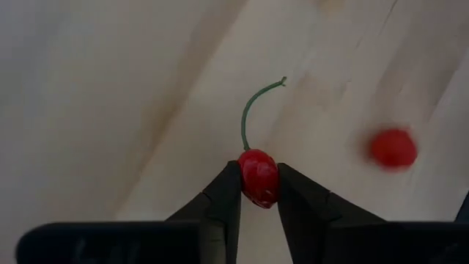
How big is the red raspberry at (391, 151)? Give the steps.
True size ~ 2.6 cm
Edge pixels: (388, 128), (395, 169)
Size in pixels = sqrt((395 - 388)**2 + (169 - 128)**2) = 42 px
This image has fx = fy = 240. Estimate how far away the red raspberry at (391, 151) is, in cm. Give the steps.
Depth = focal length * true size / size in pixels = 240 * 2.6 / 42 = 14.9 cm
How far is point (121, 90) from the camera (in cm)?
11.4
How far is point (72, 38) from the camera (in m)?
0.108
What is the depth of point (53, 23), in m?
0.106
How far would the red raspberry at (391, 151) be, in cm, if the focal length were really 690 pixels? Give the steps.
Depth = focal length * true size / size in pixels = 690 * 2.6 / 42 = 42.7 cm
